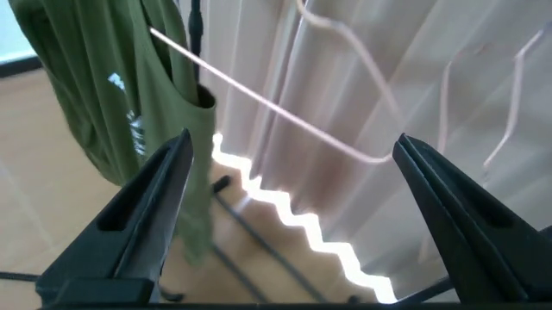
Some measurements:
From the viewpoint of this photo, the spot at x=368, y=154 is 739 mm away.
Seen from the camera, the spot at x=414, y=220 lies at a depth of 770 mm.
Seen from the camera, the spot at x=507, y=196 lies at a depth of 574 mm.
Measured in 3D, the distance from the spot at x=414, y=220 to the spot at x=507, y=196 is 238 mm.
